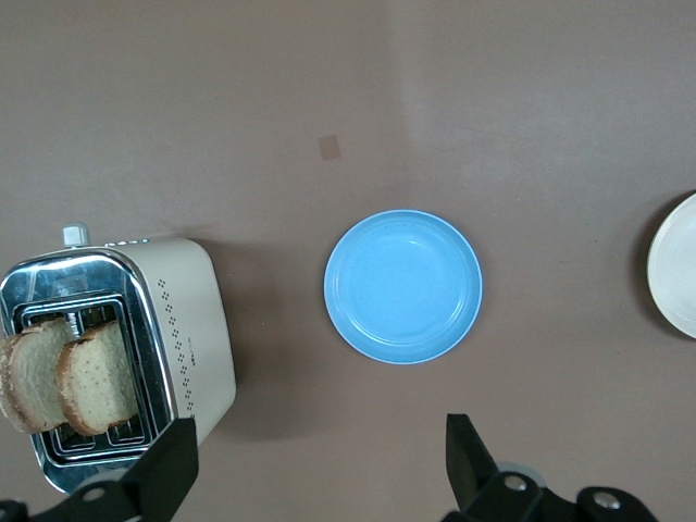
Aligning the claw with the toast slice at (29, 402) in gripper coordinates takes 0.282 meters to the left and 0.081 meters down.
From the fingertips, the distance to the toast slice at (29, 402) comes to 0.359 meters.
